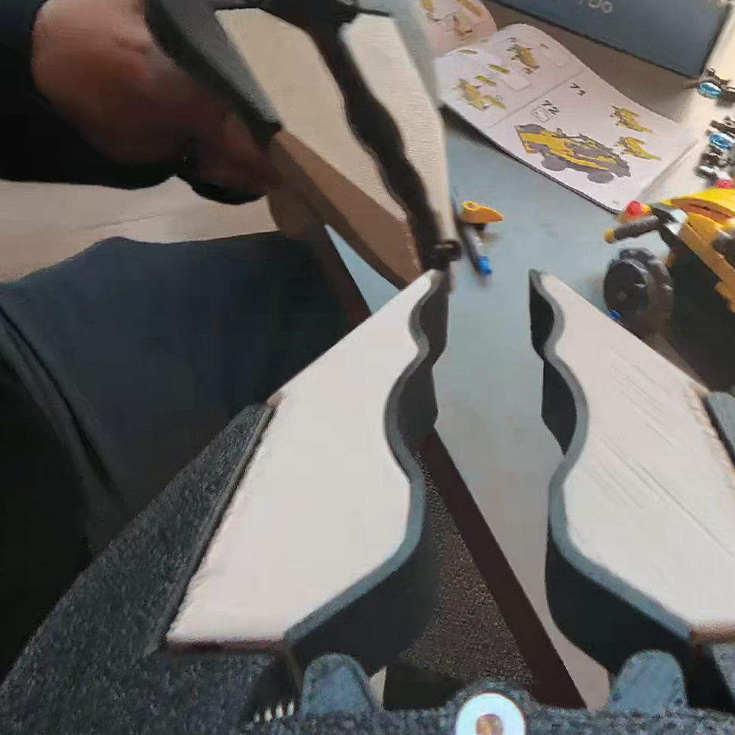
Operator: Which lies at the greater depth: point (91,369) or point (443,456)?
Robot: Point (91,369)
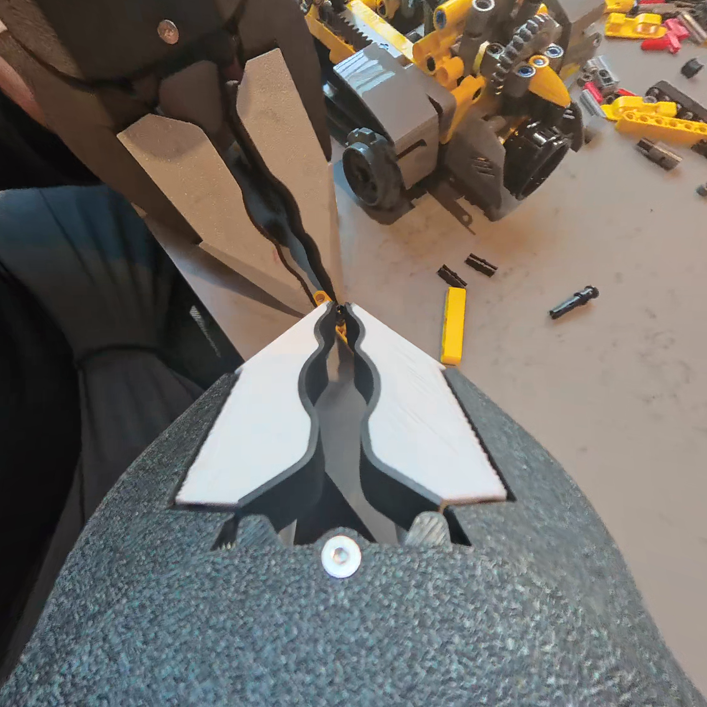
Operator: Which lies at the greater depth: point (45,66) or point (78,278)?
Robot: Point (78,278)
